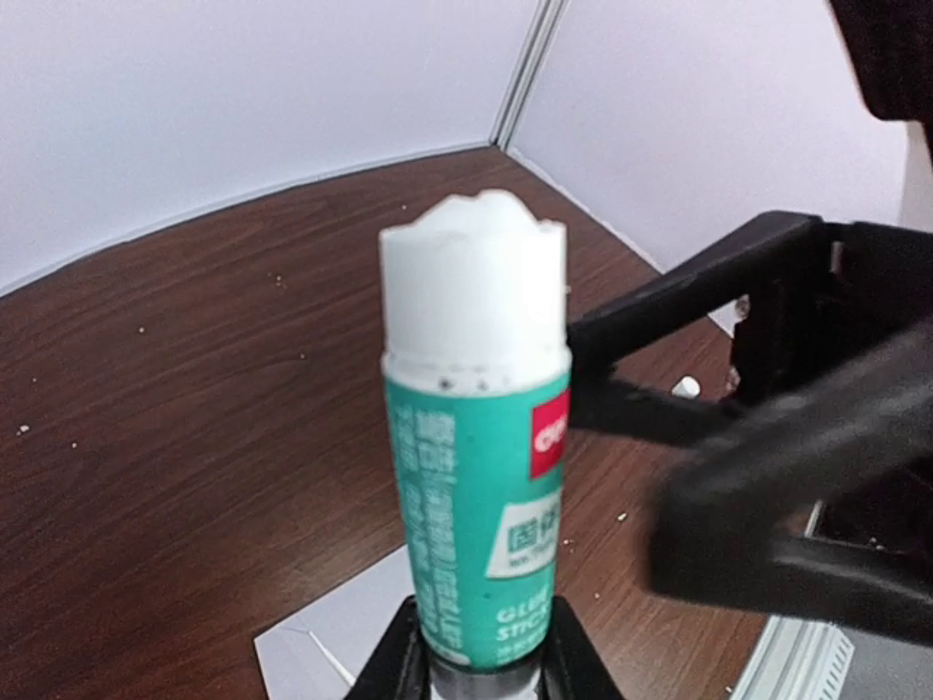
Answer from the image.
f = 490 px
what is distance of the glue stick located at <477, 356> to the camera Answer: about 49 mm
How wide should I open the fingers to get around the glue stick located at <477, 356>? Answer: about 21 mm
